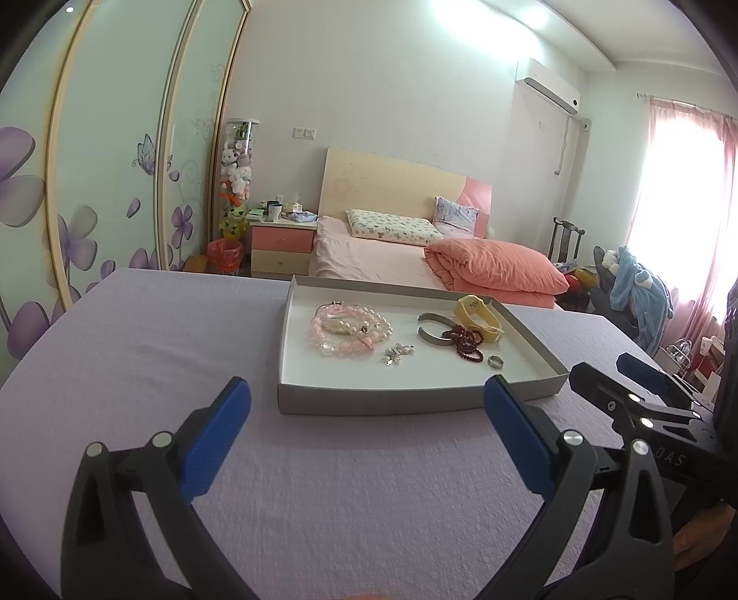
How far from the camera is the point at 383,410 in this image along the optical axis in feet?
0.747

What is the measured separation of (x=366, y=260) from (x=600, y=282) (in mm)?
1808

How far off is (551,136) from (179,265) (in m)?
3.540

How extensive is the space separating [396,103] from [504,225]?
1555mm

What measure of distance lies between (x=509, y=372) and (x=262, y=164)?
218.2 cm

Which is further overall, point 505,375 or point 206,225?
point 206,225

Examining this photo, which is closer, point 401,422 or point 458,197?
point 401,422

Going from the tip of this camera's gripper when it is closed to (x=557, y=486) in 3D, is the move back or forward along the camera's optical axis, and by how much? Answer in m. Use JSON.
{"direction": "back", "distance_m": 0.088}

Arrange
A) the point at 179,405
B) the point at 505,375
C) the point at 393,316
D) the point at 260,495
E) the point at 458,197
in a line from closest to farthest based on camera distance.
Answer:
the point at 260,495 < the point at 179,405 < the point at 505,375 < the point at 393,316 < the point at 458,197

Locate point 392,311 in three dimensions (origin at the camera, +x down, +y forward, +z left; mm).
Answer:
(15, 398, -35)

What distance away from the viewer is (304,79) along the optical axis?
5.354ft

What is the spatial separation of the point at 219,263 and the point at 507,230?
2595mm

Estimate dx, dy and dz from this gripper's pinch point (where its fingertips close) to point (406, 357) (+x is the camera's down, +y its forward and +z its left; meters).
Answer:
(0.029, 0.186, -0.044)

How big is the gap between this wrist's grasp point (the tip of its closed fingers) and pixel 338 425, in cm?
11.1

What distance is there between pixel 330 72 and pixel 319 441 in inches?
93.17

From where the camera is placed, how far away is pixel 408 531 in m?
0.140

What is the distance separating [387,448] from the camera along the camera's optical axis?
0.203m

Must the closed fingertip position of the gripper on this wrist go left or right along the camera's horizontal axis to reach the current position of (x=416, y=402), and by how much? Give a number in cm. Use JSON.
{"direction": "right", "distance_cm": 4.2}

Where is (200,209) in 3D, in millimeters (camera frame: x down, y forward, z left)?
(-661, 1717, 1207)

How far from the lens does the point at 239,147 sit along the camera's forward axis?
5.325 feet

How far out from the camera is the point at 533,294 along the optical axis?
50.63 inches

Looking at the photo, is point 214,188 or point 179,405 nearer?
point 179,405

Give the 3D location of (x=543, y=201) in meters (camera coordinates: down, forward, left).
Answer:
(-1.069, 2.495, -1.888)

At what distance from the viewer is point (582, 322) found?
53.0 cm

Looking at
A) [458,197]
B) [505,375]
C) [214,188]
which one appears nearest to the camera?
[505,375]

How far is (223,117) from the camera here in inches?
63.80

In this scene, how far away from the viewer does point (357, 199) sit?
82.65 inches
